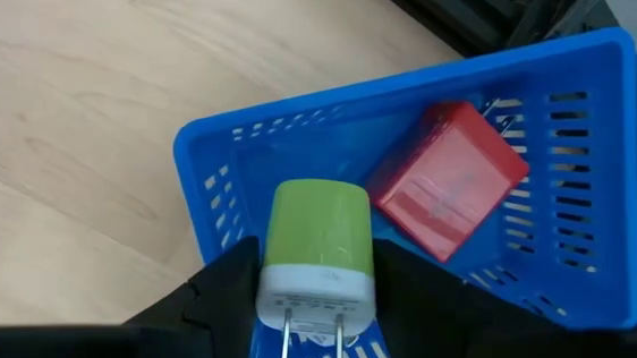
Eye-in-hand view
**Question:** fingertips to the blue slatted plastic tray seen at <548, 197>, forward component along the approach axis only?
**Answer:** 0.049 m

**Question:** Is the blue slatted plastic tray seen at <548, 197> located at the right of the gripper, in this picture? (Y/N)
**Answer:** Y

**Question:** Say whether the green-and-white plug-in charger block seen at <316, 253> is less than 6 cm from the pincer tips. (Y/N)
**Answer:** Y

